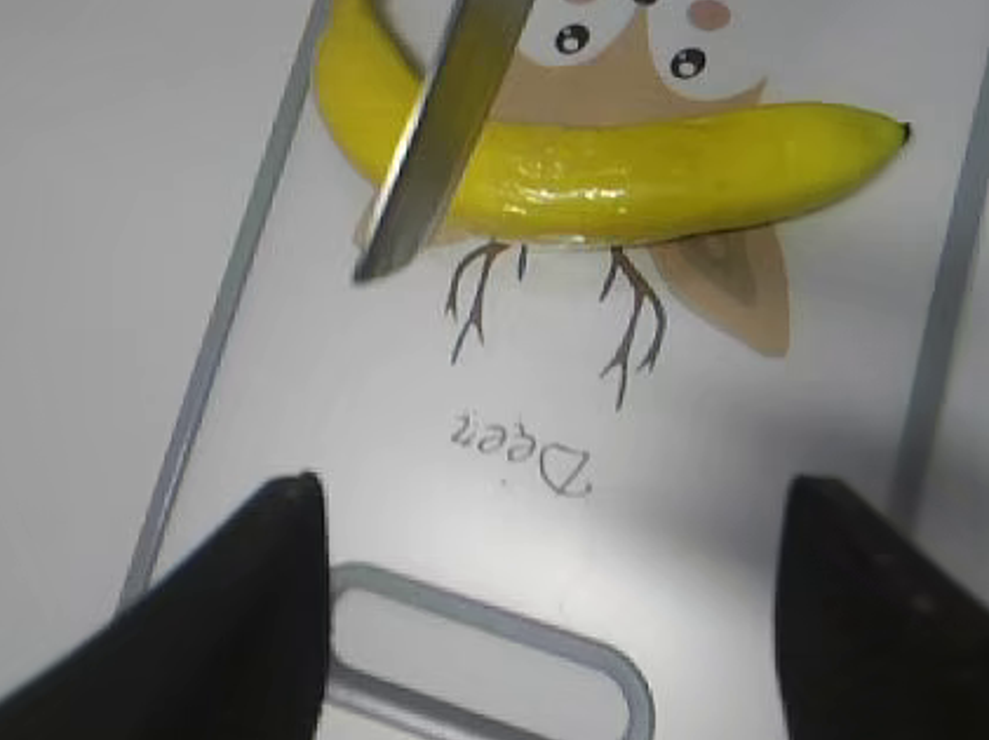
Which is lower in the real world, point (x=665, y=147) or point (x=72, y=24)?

point (x=72, y=24)

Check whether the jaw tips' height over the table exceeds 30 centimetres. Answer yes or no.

no

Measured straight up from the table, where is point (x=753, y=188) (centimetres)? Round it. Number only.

4

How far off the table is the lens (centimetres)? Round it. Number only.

35

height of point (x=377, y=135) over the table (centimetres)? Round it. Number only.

4

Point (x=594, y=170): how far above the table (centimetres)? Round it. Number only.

4

